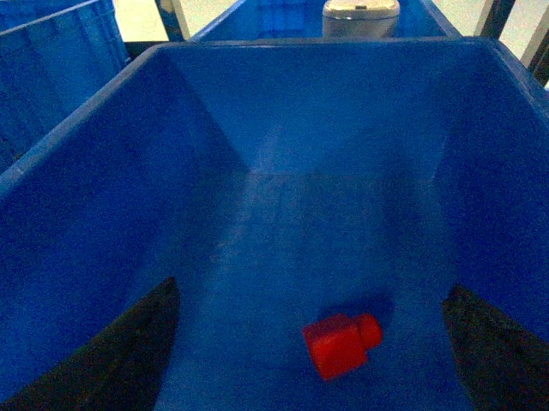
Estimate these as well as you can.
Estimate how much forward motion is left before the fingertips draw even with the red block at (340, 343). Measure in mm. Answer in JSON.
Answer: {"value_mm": 96}
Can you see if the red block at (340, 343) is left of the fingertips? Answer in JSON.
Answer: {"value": false}
